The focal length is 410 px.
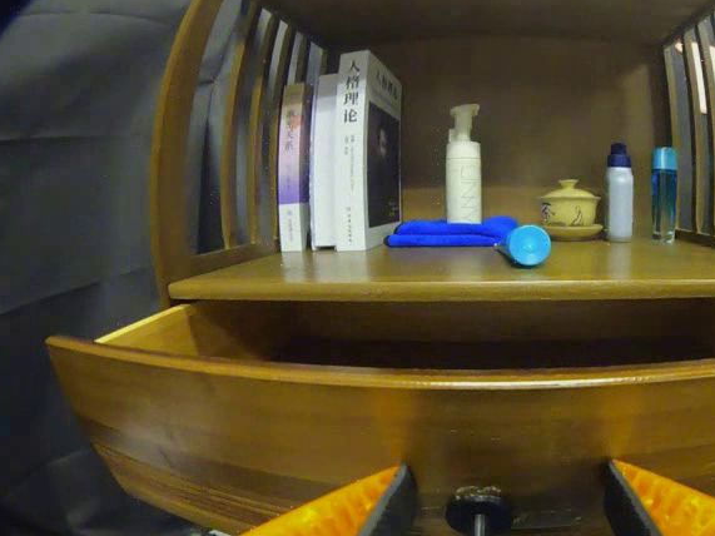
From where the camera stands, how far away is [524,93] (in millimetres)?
507

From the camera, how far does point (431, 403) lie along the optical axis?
127 mm

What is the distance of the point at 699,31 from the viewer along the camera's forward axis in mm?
286

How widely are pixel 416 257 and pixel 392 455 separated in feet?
0.841

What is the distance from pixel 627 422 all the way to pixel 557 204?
370mm

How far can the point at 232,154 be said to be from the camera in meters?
0.396

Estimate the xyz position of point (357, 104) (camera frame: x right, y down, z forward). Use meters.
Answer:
(-0.013, -0.201, 0.417)

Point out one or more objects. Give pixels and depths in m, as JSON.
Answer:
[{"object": "blue cloth", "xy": [453, 232], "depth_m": 0.432}, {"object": "pump bottle", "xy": [463, 167], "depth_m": 0.458}, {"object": "drawer", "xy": [491, 423], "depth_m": 0.121}, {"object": "countertop", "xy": [666, 273], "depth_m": 0.216}]

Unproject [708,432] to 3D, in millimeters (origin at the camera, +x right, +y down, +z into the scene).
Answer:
(120, 69, 95)

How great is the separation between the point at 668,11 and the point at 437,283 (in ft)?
1.616

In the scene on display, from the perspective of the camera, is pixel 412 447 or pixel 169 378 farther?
pixel 169 378

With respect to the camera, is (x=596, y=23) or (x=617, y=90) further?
(x=617, y=90)

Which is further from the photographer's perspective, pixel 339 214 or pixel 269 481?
pixel 339 214

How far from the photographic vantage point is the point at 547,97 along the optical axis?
497 mm

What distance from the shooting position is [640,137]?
1.507ft

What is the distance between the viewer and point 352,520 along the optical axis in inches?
4.02

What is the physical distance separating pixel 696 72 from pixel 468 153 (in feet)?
1.071

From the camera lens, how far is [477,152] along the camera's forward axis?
0.459 m
